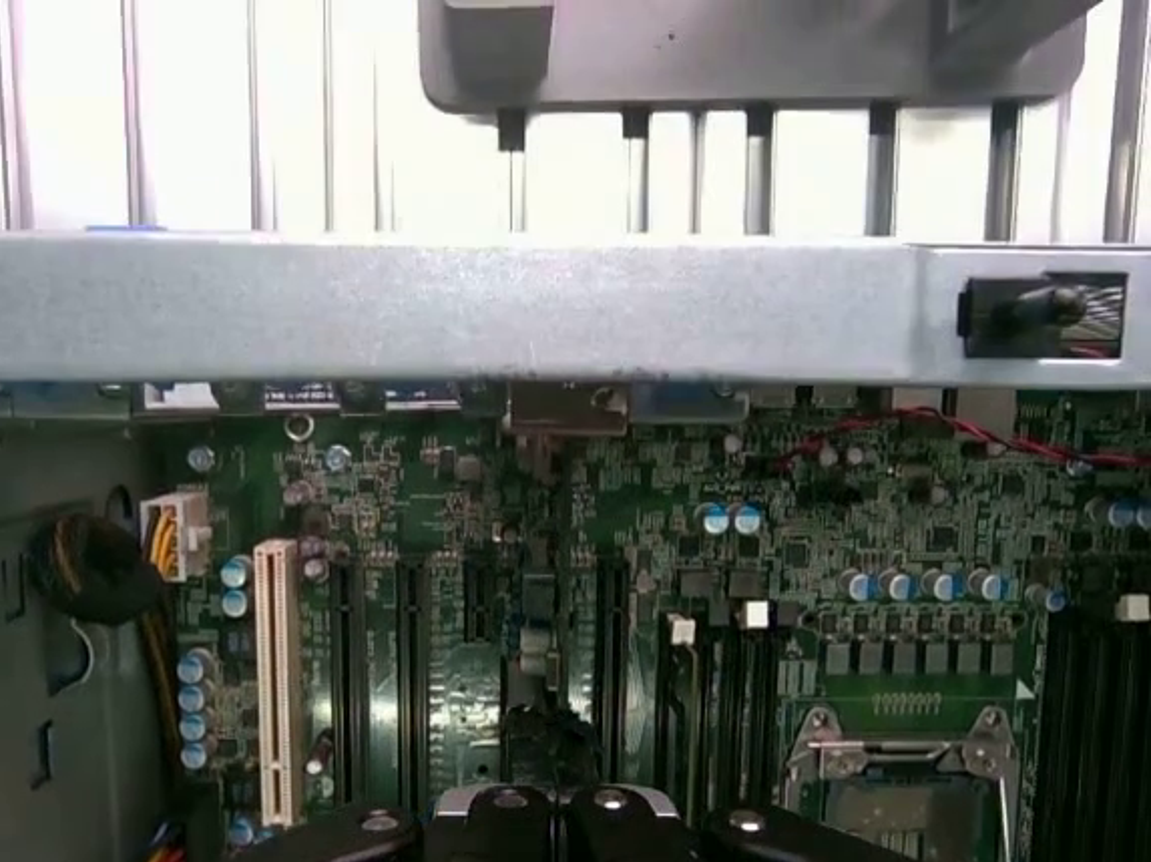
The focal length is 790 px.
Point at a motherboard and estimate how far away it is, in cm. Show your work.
Position in the image: (796, 597)
Edges: (178, 618), (1047, 643)
Apparent size = sqrt((1047 - 178)^2 + (643 - 618)^2) = 869 px
Physical size ≈ 27.4 cm
Distance = focal length * physical size / apparent size = 790 * 27.4 / 869 = 24.9 cm
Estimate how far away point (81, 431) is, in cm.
20.3
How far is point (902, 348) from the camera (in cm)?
9.0
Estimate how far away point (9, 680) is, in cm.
17.5
